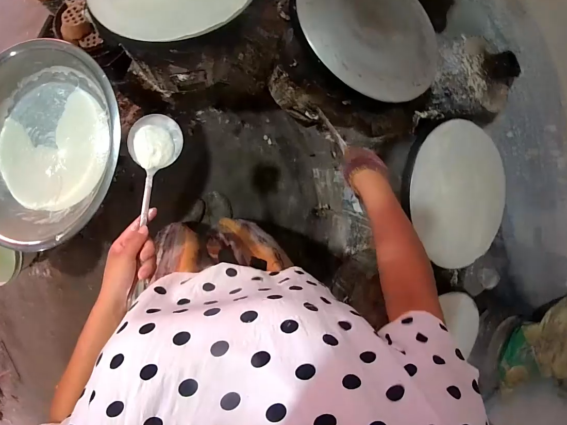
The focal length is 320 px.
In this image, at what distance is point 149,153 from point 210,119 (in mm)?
871

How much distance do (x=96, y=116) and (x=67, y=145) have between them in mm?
121

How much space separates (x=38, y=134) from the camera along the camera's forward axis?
0.699 meters

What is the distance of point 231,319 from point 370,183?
1.069 feet

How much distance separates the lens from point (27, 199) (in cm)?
71.6

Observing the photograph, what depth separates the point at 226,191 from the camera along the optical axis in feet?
4.693

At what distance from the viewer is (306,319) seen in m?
0.288

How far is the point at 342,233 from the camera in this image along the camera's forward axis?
1262 mm

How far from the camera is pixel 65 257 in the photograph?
1.235 metres

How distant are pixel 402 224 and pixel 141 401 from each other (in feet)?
1.333

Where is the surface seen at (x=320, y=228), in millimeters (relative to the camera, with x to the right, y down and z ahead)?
(176, 74, 1476)

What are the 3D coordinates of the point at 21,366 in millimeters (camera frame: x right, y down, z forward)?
(-1623, 987, 1298)

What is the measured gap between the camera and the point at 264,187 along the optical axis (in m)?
1.449

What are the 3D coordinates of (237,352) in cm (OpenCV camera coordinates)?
(-3.8, 12.2, 25.4)

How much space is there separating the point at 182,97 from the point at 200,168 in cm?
34.2

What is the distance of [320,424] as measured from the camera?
0.194 meters

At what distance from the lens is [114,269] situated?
0.388 metres

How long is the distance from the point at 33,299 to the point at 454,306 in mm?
1877
